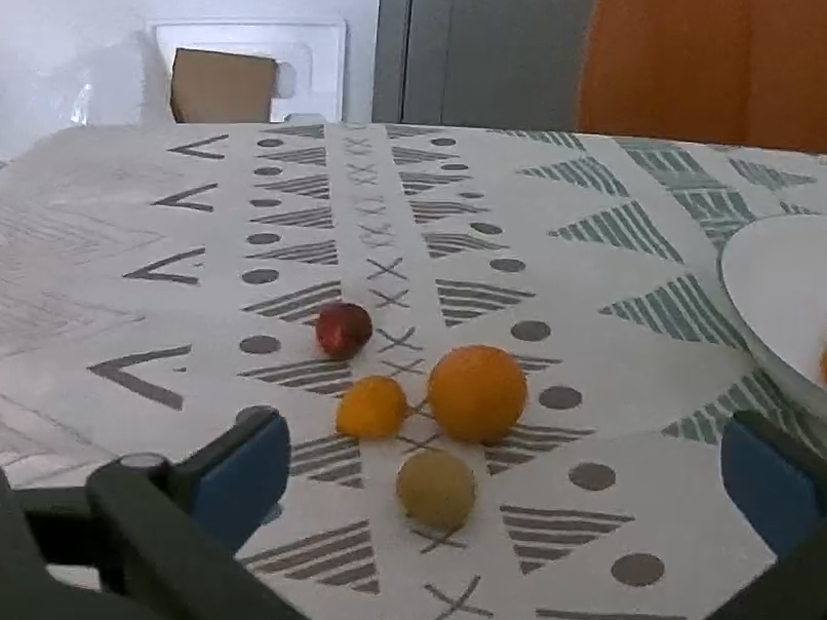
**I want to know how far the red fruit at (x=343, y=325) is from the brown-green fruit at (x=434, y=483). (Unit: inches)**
About 3.9 inches

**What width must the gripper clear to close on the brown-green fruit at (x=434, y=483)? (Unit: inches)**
About 1.1 inches

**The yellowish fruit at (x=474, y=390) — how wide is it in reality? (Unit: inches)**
About 1.5 inches

